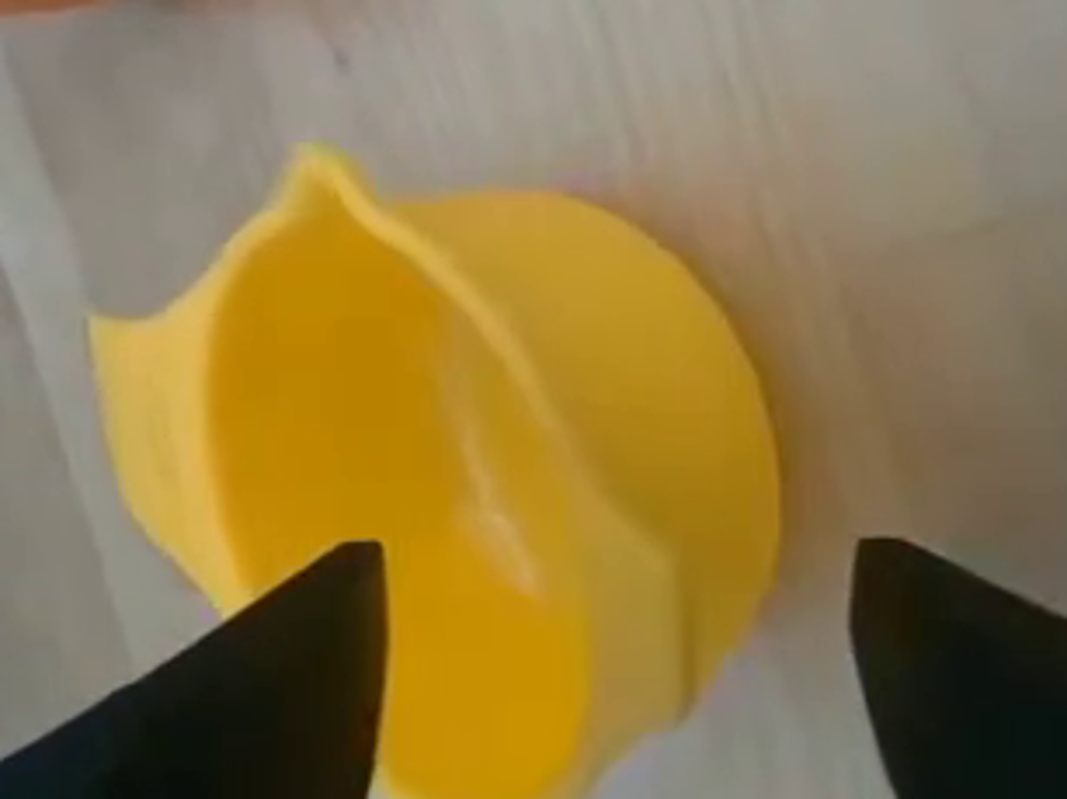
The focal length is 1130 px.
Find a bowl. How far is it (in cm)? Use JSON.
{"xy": [429, 543], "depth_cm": 15.7}
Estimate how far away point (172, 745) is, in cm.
6.5
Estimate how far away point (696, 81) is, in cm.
12.7
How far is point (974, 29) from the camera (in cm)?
10.4
